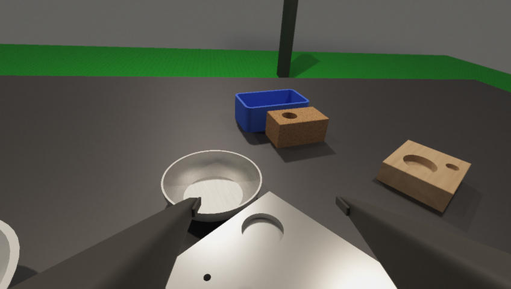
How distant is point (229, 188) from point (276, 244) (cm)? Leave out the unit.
9.1

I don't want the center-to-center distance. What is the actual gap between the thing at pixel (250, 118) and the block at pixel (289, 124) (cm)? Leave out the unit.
0.8

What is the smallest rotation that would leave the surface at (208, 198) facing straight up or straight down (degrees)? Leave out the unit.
0

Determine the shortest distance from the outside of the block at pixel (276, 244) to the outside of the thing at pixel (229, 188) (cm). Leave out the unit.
0.6

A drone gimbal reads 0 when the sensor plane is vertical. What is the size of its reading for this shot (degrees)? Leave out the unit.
31

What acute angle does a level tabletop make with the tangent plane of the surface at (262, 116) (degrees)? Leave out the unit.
90

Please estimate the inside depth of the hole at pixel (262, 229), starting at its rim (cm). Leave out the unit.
0.5

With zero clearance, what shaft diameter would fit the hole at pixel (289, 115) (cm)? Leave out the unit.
2.1

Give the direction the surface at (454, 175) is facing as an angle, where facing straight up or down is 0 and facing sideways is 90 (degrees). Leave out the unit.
0

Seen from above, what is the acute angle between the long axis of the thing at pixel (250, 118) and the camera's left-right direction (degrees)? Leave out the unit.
21

